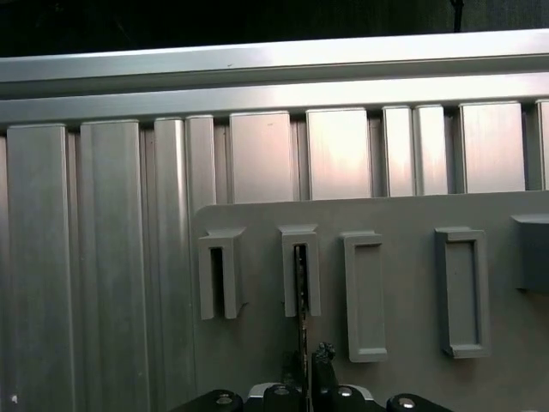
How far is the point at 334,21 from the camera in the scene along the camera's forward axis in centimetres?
97.8

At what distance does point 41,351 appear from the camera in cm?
17.5

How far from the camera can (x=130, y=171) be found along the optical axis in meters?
0.175

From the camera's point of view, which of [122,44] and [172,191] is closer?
[172,191]

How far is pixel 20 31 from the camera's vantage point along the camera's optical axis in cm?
98.0

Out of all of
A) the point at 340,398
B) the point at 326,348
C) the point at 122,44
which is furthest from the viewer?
the point at 122,44

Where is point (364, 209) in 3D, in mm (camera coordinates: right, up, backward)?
(45, 1, -167)

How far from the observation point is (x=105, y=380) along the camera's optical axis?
0.573ft

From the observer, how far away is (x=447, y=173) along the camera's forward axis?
0.574 ft

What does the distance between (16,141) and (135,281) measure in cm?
9.6

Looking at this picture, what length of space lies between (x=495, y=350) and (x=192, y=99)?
0.197 m

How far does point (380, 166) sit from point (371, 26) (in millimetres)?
977

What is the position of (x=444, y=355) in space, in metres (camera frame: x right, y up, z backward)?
(0.085, -0.072, -0.167)

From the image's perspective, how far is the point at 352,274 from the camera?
157 mm

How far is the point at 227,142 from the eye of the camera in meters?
0.177

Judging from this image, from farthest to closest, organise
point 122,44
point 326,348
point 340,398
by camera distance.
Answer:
point 122,44 → point 326,348 → point 340,398

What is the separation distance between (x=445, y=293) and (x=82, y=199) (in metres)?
0.187

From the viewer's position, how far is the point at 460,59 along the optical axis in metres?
0.172

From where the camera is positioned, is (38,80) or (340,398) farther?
(38,80)

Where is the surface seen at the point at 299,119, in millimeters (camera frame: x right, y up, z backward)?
(14, 47, -178)

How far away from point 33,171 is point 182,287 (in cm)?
9.9

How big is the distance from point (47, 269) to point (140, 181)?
0.219 ft
